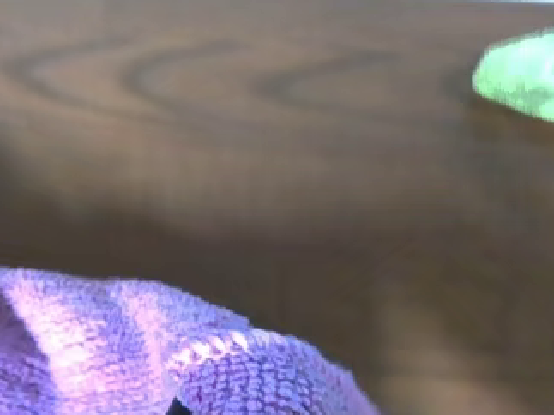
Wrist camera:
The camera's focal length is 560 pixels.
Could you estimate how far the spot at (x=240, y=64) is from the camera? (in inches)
The depth is 16.8 inches.

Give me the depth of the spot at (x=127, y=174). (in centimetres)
Roughly 38.0 centimetres from the viewpoint.

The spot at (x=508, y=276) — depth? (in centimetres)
36.6 centimetres or so.

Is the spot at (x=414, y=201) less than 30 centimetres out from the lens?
No

